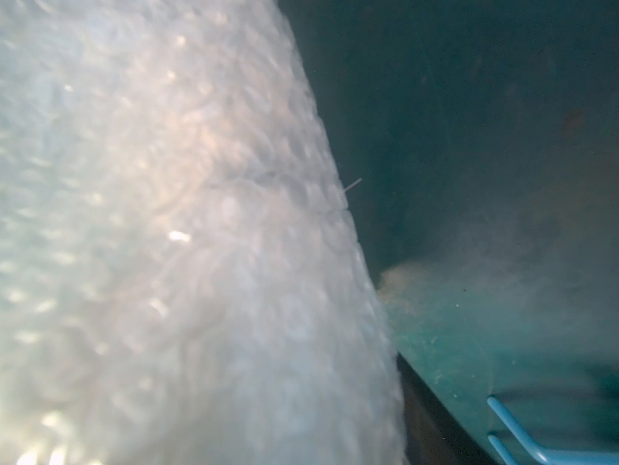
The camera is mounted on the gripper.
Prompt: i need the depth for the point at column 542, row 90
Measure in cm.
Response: 7.8 cm

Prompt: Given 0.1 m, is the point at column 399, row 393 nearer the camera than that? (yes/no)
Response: Yes

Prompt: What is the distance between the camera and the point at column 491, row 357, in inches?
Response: 5.0 in

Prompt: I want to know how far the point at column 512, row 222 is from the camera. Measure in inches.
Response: 3.8 in

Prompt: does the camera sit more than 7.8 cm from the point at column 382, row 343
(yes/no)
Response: No

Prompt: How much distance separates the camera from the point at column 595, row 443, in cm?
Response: 14.1 cm

